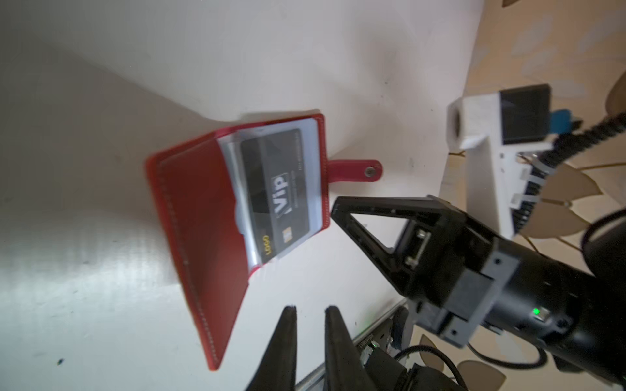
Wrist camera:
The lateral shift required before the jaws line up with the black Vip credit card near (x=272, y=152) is 28 mm to the left.
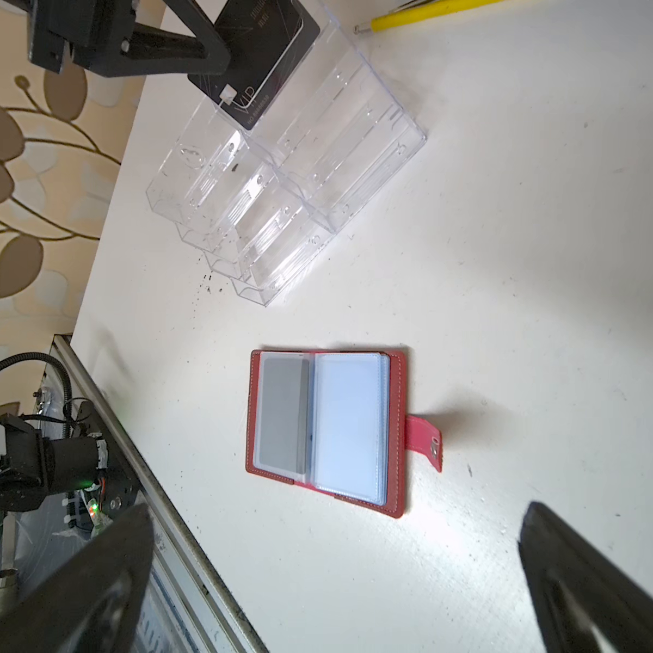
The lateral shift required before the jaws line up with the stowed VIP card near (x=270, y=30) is 42 mm to the left.
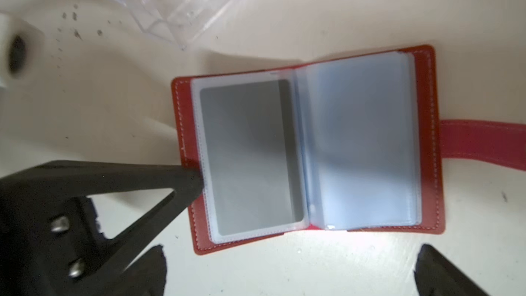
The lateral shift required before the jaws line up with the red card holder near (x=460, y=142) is 100 mm to the right.
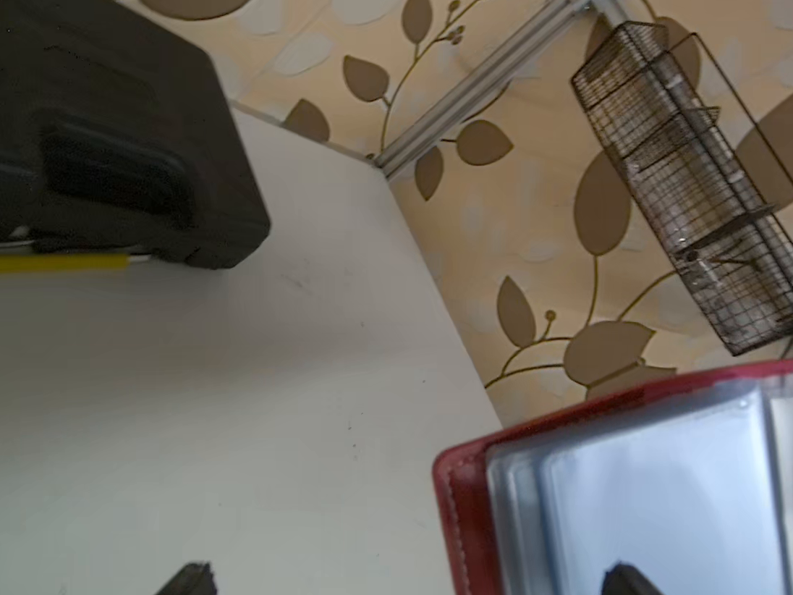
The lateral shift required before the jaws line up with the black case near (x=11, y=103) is 212 mm to the left.
